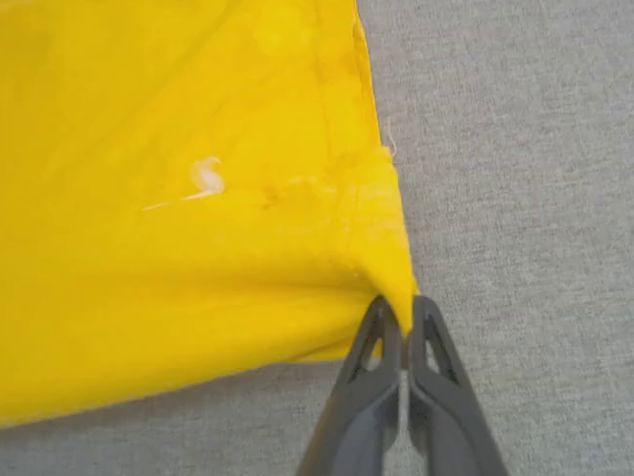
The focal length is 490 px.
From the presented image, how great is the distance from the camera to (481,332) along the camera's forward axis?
154 mm

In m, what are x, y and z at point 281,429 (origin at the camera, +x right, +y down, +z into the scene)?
(-0.011, 0.063, 0.160)

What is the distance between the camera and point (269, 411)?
163 mm

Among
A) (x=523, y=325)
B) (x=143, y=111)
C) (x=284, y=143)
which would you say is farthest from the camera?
(x=143, y=111)

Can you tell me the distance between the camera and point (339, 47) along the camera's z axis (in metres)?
0.210

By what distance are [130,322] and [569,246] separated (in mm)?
147

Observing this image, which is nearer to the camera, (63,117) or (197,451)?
(197,451)

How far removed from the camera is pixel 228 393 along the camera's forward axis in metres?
0.169

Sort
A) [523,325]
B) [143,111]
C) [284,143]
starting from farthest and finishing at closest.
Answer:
1. [143,111]
2. [284,143]
3. [523,325]

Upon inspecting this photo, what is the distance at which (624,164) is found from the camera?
166 mm

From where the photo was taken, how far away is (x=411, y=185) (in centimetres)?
18.1

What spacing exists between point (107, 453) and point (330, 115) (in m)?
0.147

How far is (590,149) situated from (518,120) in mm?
29

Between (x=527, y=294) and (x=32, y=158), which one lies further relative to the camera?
(x=32, y=158)

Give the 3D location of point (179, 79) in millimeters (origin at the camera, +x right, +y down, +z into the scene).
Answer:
(-59, -69, 226)

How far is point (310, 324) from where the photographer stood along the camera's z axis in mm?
136

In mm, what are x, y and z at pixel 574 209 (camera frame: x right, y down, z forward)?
(91, -10, 163)

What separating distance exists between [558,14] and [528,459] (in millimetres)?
180

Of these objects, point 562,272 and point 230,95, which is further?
point 230,95

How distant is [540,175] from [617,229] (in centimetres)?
3.3

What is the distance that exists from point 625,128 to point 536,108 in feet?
0.111

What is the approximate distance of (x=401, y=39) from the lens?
213 millimetres

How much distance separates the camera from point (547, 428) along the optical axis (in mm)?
139
